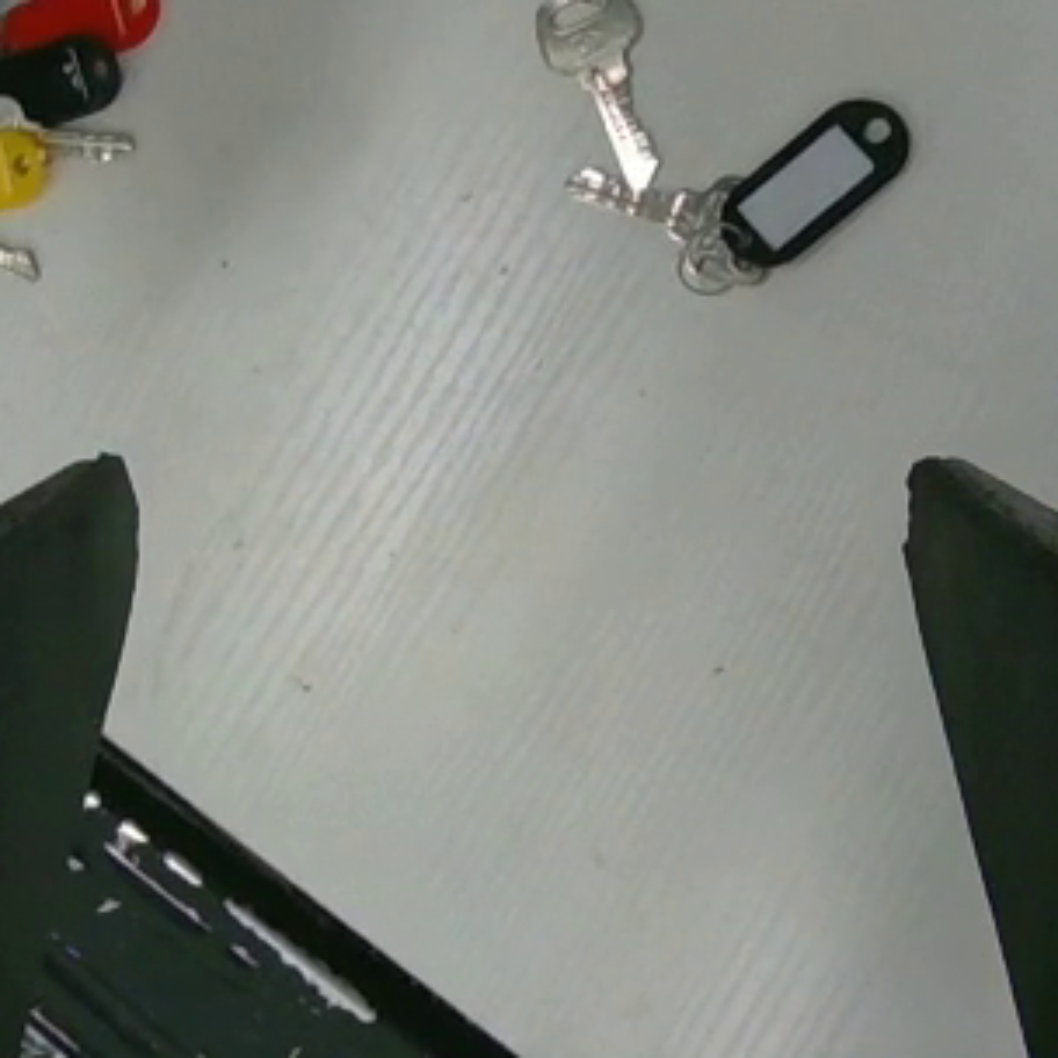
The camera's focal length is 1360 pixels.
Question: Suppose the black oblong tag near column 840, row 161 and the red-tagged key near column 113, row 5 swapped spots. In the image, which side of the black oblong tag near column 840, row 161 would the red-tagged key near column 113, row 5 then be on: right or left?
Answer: right

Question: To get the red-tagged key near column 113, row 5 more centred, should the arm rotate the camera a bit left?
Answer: yes

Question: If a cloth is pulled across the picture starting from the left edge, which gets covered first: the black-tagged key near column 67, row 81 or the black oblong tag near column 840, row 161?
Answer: the black-tagged key

